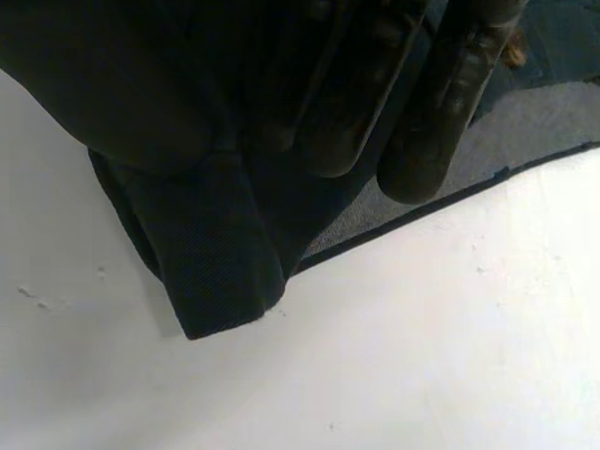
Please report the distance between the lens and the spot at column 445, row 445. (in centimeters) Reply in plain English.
The spot at column 445, row 445 sits about 18.0 cm away.

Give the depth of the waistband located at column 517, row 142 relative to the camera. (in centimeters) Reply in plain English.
22.0 cm.

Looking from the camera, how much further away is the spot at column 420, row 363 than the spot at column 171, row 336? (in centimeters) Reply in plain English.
Just about 4.8 cm.

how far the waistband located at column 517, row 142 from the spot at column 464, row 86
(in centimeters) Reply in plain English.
The distance is about 12.0 cm.

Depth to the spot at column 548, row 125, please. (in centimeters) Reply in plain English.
The camera is 23.4 cm from the spot at column 548, row 125.

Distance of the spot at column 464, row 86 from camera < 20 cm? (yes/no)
yes

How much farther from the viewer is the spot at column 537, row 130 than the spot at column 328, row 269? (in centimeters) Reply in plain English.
Estimated 6.9 cm.

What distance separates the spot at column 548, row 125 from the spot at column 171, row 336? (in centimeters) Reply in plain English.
Straight line: 19.1 cm.

